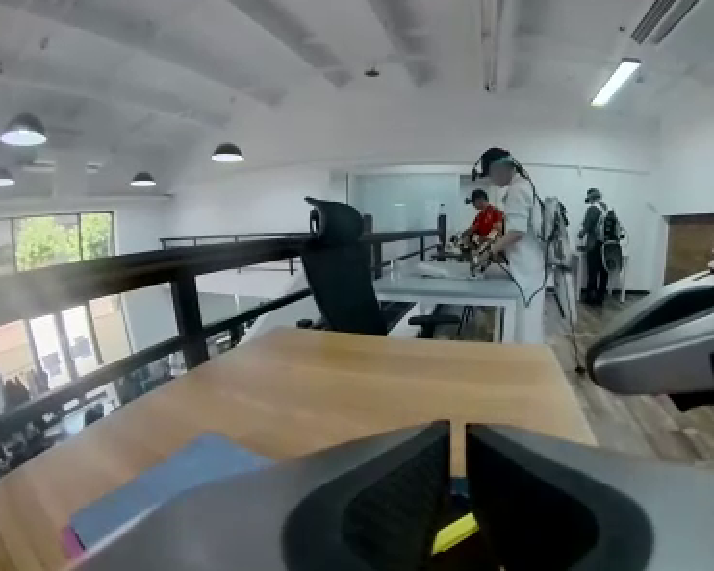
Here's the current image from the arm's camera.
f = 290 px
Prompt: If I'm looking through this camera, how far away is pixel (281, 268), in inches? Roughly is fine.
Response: 216 in

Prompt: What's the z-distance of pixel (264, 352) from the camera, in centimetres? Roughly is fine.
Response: 76 cm

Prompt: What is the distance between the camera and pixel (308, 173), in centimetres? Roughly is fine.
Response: 540 cm

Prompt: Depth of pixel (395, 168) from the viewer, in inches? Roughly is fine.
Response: 194 in

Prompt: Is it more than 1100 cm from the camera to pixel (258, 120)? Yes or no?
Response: no

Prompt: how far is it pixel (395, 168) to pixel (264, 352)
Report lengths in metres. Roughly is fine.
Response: 4.80 m

